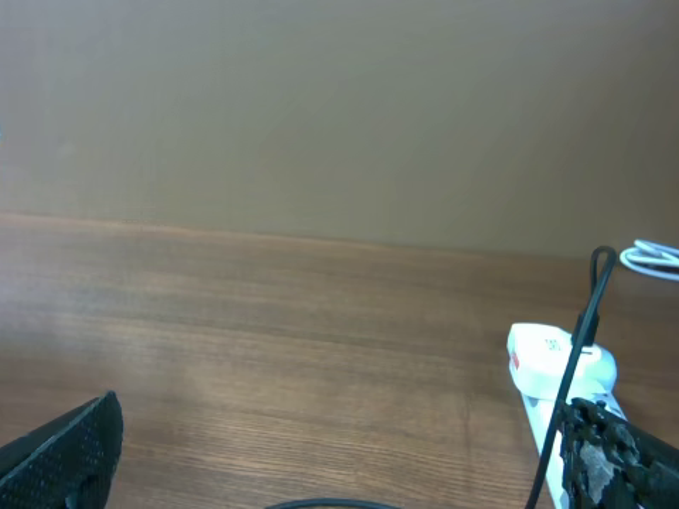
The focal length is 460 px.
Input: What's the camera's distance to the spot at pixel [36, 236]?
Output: That's 61.5 centimeters.
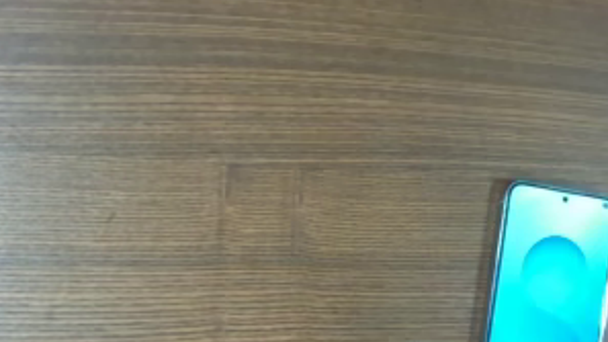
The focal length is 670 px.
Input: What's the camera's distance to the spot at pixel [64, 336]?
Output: That's 31.0 centimeters.
